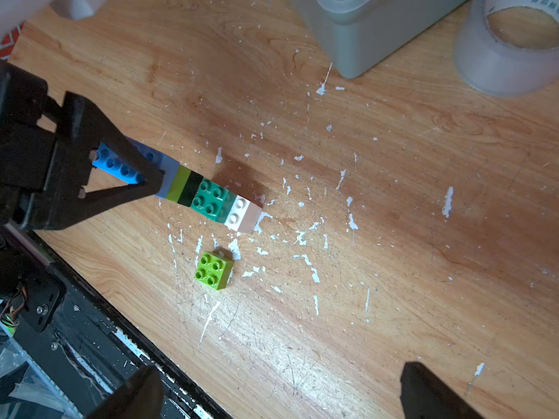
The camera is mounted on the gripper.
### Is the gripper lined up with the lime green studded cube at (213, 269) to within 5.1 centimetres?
no

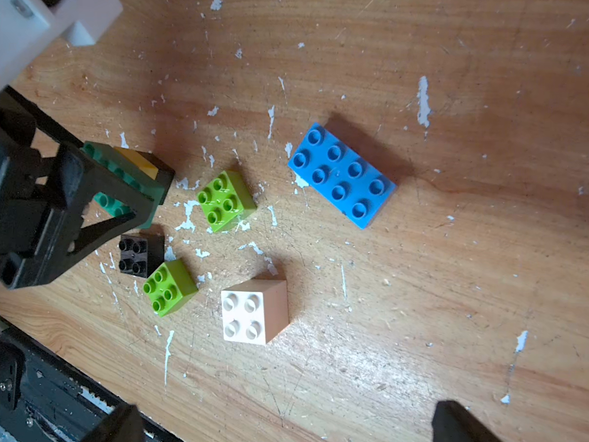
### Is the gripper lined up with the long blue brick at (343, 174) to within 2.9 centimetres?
no

